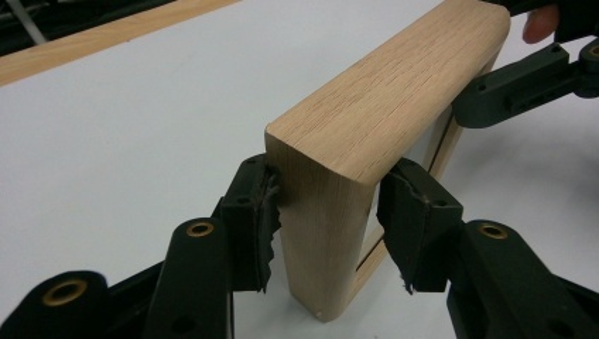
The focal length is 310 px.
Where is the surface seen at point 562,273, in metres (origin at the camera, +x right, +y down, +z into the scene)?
(0.159, 0.063, 0.184)

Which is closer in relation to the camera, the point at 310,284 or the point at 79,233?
the point at 310,284

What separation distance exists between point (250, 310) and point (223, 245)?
0.119 metres

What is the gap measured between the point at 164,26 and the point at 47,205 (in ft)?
0.916

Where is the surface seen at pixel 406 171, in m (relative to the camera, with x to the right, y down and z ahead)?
(0.029, 0.000, 0.084)

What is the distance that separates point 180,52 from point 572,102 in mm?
387

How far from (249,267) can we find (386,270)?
0.422 feet

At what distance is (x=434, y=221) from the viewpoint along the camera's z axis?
6.9cm

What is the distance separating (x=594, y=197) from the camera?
220mm

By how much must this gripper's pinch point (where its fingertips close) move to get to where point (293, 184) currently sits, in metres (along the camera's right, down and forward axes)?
(-0.012, 0.002, -0.024)

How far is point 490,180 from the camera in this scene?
22.7 centimetres

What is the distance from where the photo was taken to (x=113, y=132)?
246 mm

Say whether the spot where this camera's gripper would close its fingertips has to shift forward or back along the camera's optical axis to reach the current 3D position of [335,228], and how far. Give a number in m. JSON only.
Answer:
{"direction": "back", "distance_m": 0.026}

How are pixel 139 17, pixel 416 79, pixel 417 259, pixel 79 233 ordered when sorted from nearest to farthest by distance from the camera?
pixel 417 259, pixel 416 79, pixel 79 233, pixel 139 17

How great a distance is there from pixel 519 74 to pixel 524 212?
0.129 m

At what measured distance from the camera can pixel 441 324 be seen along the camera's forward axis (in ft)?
0.540

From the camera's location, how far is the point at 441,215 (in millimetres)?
68

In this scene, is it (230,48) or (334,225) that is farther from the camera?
(230,48)

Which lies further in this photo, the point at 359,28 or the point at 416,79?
the point at 359,28

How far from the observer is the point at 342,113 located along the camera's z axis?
0.084 metres

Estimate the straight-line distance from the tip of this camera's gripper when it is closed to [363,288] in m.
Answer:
0.095

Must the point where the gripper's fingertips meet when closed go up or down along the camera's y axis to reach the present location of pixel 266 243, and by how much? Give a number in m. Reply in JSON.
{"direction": "down", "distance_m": 0.018}

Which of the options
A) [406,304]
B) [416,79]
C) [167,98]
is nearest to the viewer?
[416,79]

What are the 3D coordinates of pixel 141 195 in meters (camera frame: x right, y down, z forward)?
(-0.108, 0.018, 0.210)

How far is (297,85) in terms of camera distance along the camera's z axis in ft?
0.950

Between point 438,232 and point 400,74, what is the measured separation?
5.1cm

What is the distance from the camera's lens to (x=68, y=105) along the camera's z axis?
0.867 feet
